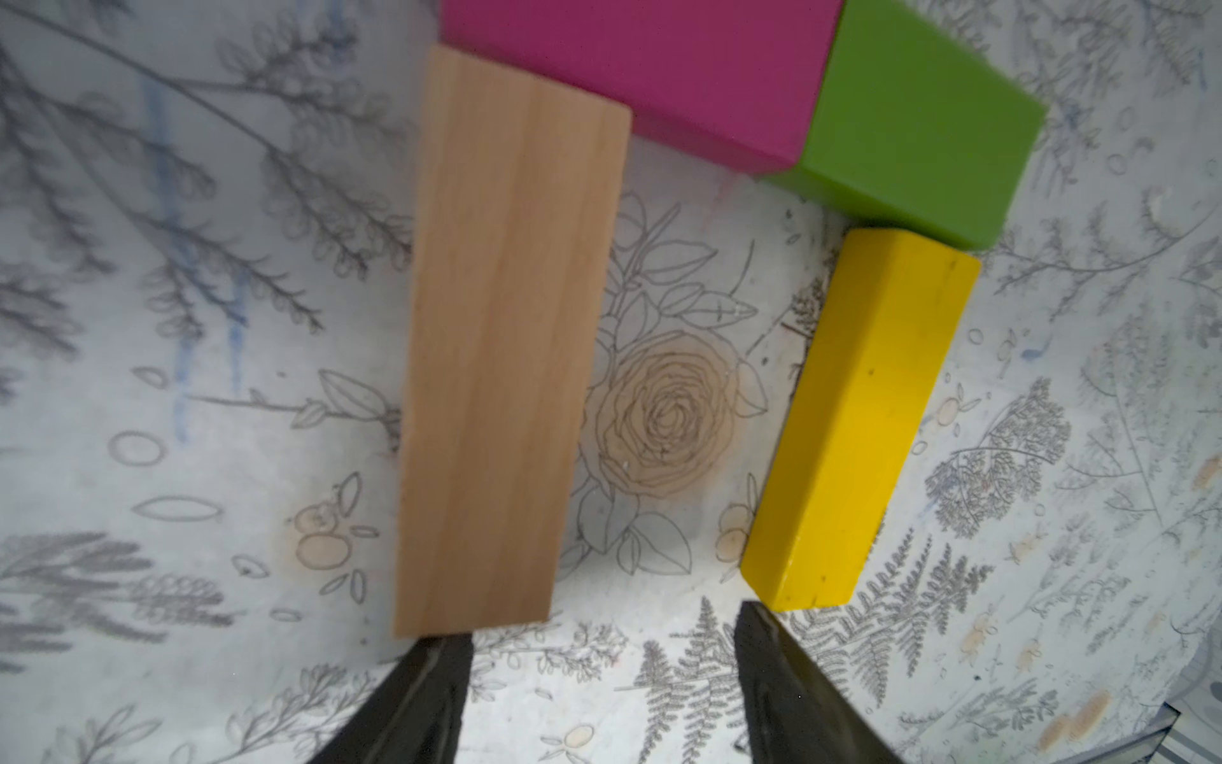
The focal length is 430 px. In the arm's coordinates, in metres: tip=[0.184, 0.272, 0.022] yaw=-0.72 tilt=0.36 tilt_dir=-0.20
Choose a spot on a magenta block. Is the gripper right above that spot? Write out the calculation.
Magenta block: pixel (715, 67)
Where the gripper would land: (591, 584)
Offset right in the image ≈ 0.017 m
Offset up in the image ≈ 0.101 m
Image right, in the arm's axes = (cos(yaw), sin(yaw)) = (cos(-0.72), sin(-0.72)) = (0.752, -0.659)
Image up, in the arm's axes = (-sin(yaw), cos(yaw)) = (0.659, 0.752)
Move = offset right · image right + offset up · image up = 0.017 · (0.752, -0.659) + 0.101 · (0.659, 0.752) = (0.079, 0.065) m
New position = tip + move = (0.184, 0.272) + (0.079, 0.065) = (0.263, 0.337) m
Distance to move = √(0.079² + 0.065²) = 0.102 m
Lined up (within 0.02 m)? 0.102 ≥ 0.02, so no
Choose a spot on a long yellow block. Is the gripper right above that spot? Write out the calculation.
Long yellow block: pixel (901, 279)
Where the gripper would land: (591, 584)
Offset right in the image ≈ 0.067 m
Offset up in the image ≈ 0.069 m
Image right, in the arm's axes = (cos(yaw), sin(yaw)) = (cos(-0.72), sin(-0.72)) = (0.752, -0.659)
Image up, in the arm's axes = (-sin(yaw), cos(yaw)) = (0.659, 0.752)
Move = offset right · image right + offset up · image up = 0.067 · (0.752, -0.659) + 0.069 · (0.659, 0.752) = (0.096, 0.008) m
New position = tip + move = (0.184, 0.272) + (0.096, 0.008) = (0.280, 0.280) m
Distance to move = √(0.096² + 0.008²) = 0.096 m
Lined up (within 0.02 m)? 0.096 ≥ 0.02, so no
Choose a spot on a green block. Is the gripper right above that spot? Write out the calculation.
Green block: pixel (923, 134)
Where the gripper would land: (591, 584)
Offset right in the image ≈ 0.064 m
Offset up in the image ≈ 0.096 m
Image right, in the arm's axes = (cos(yaw), sin(yaw)) = (cos(-0.72), sin(-0.72)) = (0.752, -0.659)
Image up, in the arm's axes = (-sin(yaw), cos(yaw)) = (0.659, 0.752)
Move = offset right · image right + offset up · image up = 0.064 · (0.752, -0.659) + 0.096 · (0.659, 0.752) = (0.111, 0.030) m
New position = tip + move = (0.184, 0.272) + (0.111, 0.030) = (0.295, 0.302) m
Distance to move = √(0.111² + 0.030²) = 0.115 m
Lined up (within 0.02 m)? 0.115 ≥ 0.02, so no
